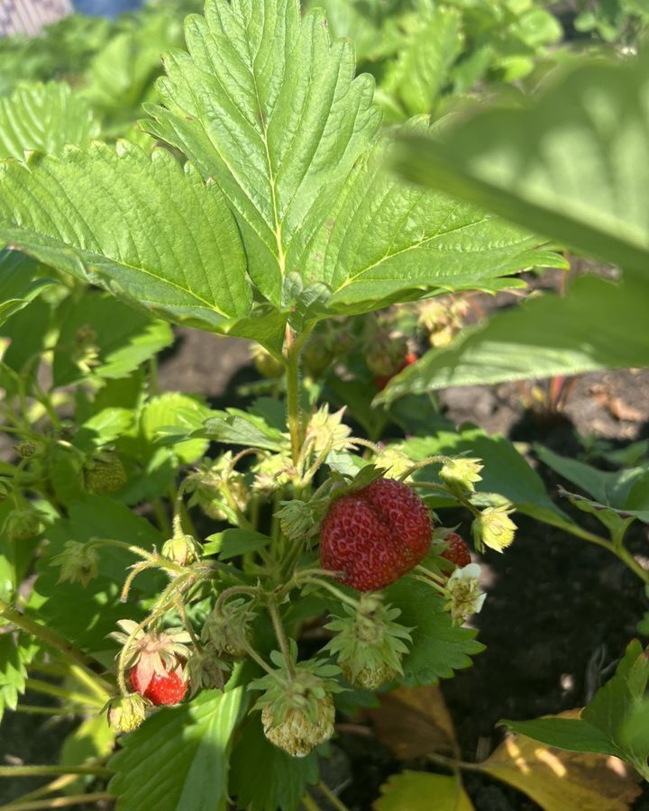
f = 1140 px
From the lens, the large green leaf at 403,241 is about 28 centimetres away.
A grasp on the red strawberry at 375,534 requires a jaw opening of about 3 centimetres.
Comparing how far the unripe green strawberry at 300,728 and the fallen leaf at 414,722 are from the camera, the nearer is the unripe green strawberry.
